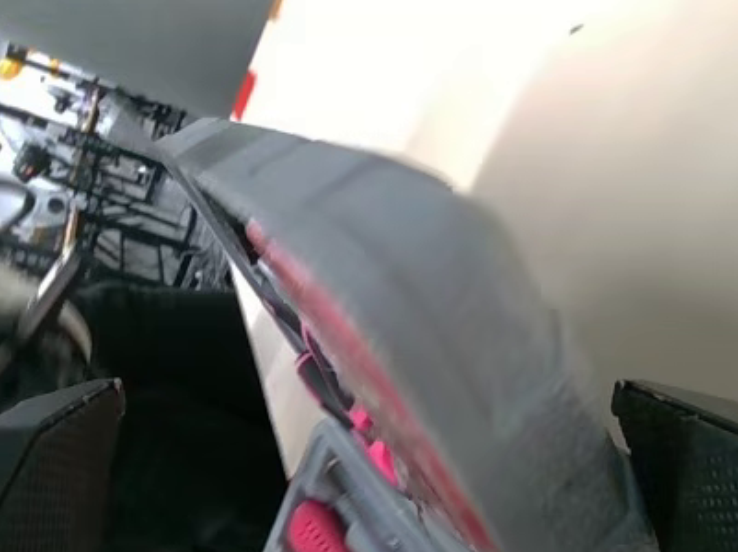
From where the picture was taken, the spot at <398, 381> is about 3.3in away.
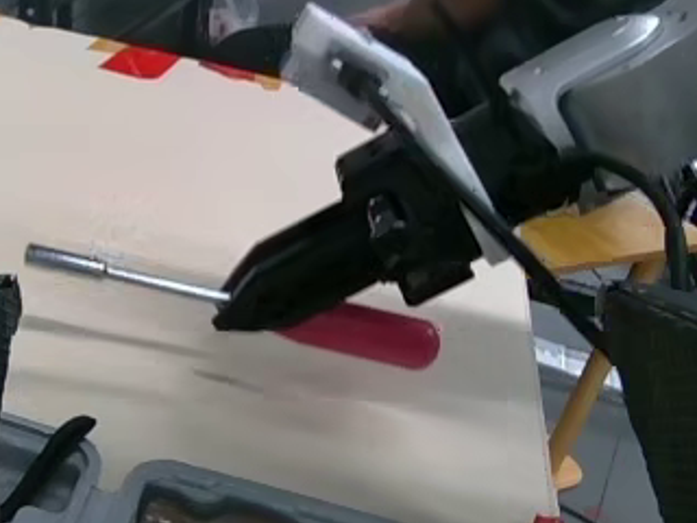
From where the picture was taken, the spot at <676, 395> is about 3.6in away.
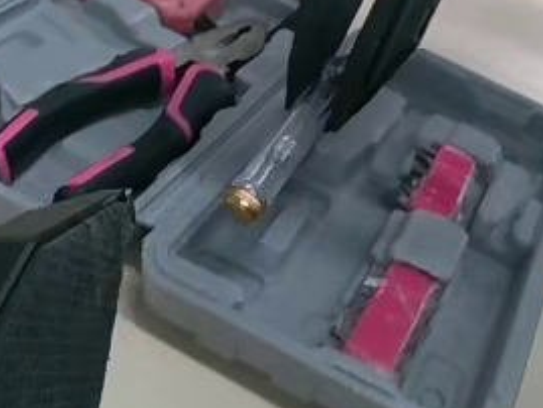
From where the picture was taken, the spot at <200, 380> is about 9.2in away.
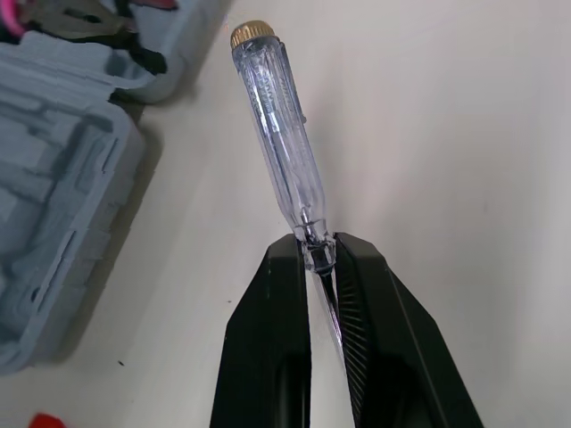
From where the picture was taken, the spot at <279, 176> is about 3.7in away.
